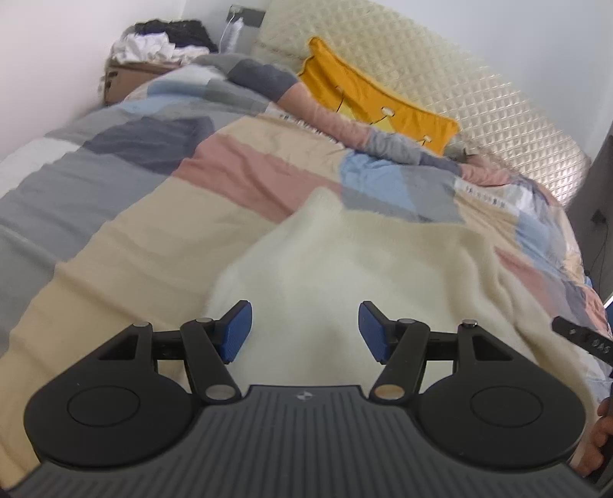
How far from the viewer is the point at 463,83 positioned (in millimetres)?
930

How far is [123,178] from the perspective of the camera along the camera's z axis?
299 millimetres

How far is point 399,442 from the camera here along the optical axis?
4.3cm

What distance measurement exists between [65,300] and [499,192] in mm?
1057

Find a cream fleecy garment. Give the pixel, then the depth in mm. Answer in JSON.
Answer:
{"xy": [364, 264], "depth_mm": 276}

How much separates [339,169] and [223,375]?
54.8 centimetres

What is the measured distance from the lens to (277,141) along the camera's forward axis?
554mm

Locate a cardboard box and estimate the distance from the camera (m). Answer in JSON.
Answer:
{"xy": [131, 81], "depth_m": 0.781}

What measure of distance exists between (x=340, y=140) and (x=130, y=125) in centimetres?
48.4

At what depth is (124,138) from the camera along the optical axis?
356 mm

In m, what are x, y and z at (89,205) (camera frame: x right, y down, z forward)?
(-0.234, -0.037, 0.244)

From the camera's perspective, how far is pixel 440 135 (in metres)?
0.92

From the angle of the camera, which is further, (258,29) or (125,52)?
(258,29)

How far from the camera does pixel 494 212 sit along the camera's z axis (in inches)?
27.05

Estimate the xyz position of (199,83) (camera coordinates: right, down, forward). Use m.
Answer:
(-0.264, -0.387, 0.601)

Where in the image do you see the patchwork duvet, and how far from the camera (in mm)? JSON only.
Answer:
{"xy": [115, 215], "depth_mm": 252}

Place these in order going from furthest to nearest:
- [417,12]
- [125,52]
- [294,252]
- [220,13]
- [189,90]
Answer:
[220,13] → [417,12] → [125,52] → [189,90] → [294,252]

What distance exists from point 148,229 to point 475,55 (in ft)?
4.32

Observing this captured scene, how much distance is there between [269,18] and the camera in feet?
3.03

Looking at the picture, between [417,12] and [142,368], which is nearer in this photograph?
[142,368]
